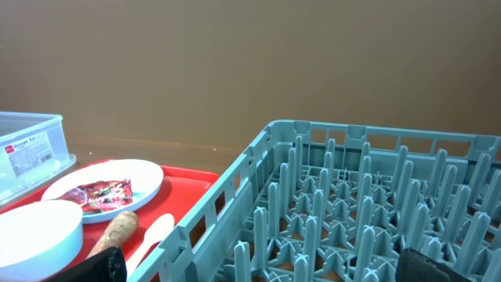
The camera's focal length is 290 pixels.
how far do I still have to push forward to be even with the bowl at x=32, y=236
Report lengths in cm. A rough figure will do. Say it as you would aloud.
twenty-two centimetres
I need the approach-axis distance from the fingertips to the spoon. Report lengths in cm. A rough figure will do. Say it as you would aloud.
twenty-three centimetres
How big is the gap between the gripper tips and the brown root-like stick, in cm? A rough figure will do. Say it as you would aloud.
thirty-three centimetres
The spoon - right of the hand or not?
no
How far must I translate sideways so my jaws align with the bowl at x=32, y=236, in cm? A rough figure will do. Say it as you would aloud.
thirty centimetres to the left
